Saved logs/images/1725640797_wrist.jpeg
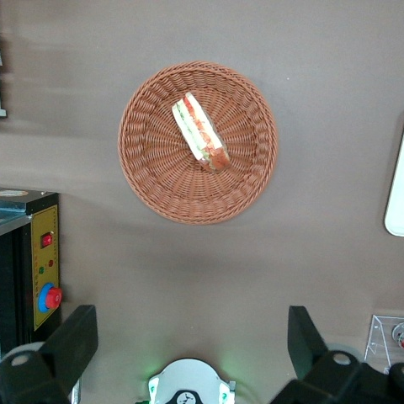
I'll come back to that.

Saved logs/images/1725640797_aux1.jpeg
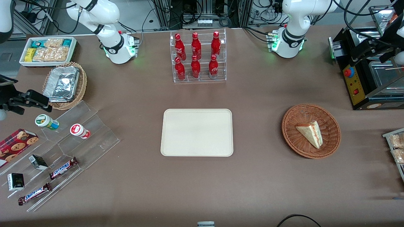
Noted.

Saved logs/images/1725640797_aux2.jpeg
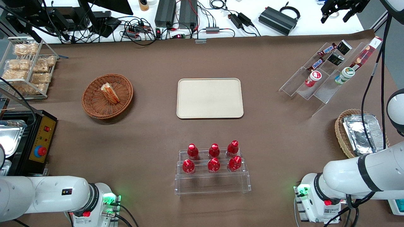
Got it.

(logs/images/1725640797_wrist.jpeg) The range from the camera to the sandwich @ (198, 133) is 53.7 cm.
